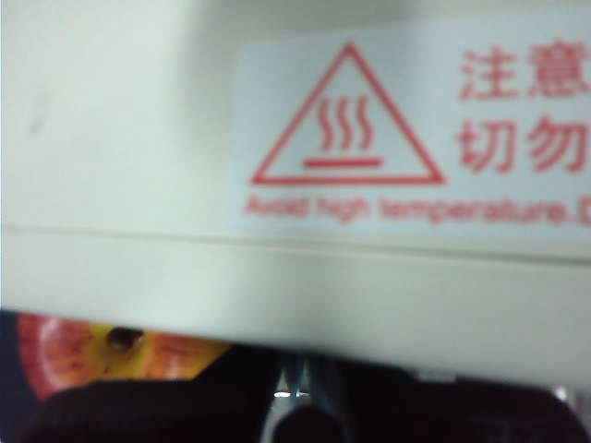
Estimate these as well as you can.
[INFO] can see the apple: yes
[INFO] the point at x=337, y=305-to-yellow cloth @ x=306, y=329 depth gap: not in view
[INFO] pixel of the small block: no small block in view
